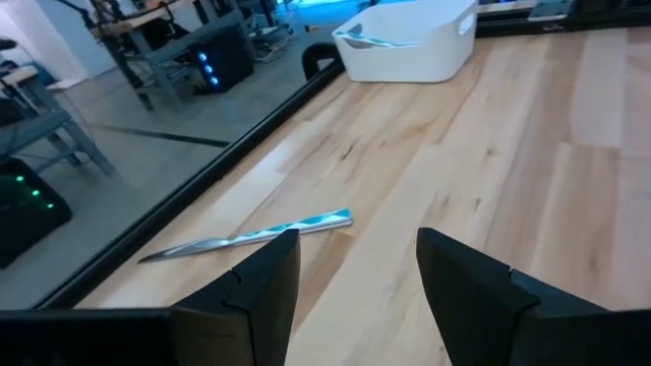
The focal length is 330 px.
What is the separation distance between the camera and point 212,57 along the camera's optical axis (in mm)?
3115

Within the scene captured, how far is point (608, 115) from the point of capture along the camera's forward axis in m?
0.332

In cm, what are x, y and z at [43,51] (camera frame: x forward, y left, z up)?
(420.3, 367.9, 173.9)

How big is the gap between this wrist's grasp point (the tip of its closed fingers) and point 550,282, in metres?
0.186

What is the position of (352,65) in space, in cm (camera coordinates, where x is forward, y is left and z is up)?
(53.9, -3.9, 19.8)

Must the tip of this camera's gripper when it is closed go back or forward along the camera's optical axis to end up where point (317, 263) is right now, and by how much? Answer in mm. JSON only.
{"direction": "forward", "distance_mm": 178}

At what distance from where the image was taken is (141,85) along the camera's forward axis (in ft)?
11.176

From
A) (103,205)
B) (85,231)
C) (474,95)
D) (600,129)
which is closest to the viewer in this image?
(600,129)

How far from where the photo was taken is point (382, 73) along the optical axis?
0.518m

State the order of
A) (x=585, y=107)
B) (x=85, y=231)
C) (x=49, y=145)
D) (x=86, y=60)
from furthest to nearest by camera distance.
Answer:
1. (x=86, y=60)
2. (x=49, y=145)
3. (x=85, y=231)
4. (x=585, y=107)

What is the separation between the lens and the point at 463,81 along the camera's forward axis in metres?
0.465

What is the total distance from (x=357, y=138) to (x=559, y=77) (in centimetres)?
26.4

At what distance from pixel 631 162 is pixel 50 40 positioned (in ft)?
18.568

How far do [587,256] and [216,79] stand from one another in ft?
11.308

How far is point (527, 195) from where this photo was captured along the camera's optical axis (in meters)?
0.282

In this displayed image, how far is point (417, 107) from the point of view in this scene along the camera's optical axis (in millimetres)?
444

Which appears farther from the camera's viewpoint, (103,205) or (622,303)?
(103,205)

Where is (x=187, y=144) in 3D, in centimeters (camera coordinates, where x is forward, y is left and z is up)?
(261.3, 112.3, 32.9)

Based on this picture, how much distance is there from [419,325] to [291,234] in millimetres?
164

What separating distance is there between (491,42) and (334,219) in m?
0.440

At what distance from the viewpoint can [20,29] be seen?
4.051 metres

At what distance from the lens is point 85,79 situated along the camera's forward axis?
486.7cm

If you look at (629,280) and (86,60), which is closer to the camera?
(629,280)

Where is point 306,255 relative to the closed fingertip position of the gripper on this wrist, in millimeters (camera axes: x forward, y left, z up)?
(188, 30, -44)

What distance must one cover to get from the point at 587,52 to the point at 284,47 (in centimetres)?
391.0

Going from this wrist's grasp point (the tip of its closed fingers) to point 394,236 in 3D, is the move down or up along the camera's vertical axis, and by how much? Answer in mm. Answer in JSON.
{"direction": "down", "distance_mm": 25}
